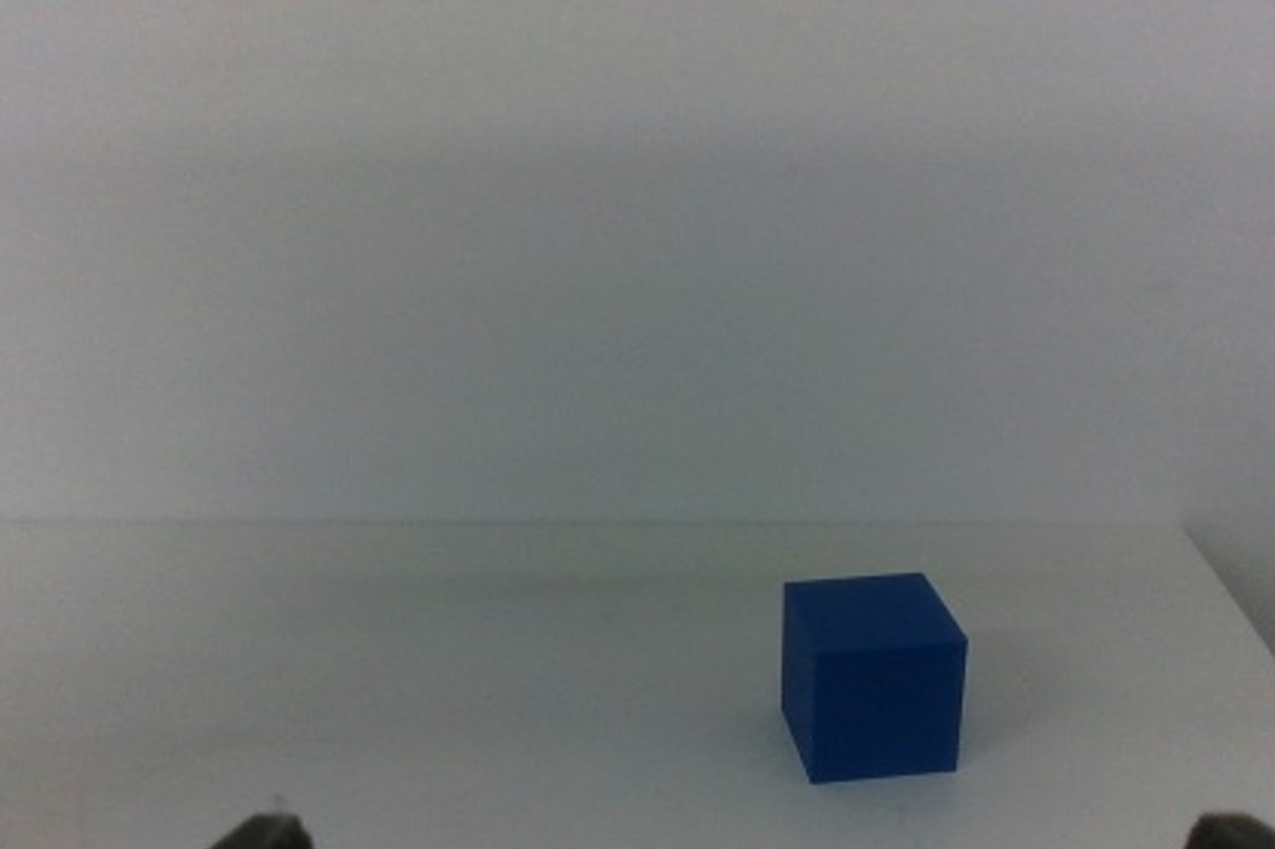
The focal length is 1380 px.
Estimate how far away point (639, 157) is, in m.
0.580
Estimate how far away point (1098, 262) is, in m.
0.594
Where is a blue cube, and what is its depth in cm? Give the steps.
Pixel: (875, 642)
Endpoints: (867, 577), (882, 775)
Size in pixels = √((882 − 867)² + (775 − 577)²) = 199 px
Physical size ≈ 6.8 cm
Distance = focal length × physical size ÷ size in pixels = 1380 × 6.8 ÷ 199 = 47.2 cm
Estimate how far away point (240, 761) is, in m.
0.479
